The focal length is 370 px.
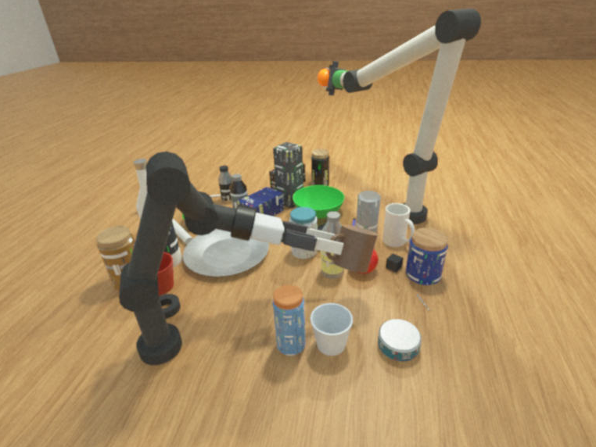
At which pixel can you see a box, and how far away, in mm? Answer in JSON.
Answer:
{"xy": [265, 202], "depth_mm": 1170}

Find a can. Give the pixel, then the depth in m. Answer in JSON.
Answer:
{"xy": [399, 340], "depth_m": 0.740}

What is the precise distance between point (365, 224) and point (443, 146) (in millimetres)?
840

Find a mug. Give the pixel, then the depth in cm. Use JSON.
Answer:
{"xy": [353, 248], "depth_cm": 77.4}

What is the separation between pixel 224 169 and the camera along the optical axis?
1247 mm

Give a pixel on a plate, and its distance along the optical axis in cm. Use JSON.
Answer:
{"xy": [223, 254], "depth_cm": 105.3}

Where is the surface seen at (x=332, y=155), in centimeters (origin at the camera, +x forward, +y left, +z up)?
(165.3, -15.2, 30.6)

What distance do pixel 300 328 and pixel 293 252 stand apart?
32.6 cm

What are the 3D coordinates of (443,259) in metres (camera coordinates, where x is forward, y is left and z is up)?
(0.881, -0.344, -0.084)

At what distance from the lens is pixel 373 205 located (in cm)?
105.2

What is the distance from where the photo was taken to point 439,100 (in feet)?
3.090

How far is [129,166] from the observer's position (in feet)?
5.328

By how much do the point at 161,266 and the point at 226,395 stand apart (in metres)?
0.405

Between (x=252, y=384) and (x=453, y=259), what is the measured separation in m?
0.624

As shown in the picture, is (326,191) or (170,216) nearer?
(170,216)

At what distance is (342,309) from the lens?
2.518 feet

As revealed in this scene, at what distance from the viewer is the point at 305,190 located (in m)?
1.265

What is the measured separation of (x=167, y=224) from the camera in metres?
0.629

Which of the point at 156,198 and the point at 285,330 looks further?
the point at 285,330

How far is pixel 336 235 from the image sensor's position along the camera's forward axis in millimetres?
774

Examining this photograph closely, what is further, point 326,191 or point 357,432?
point 326,191
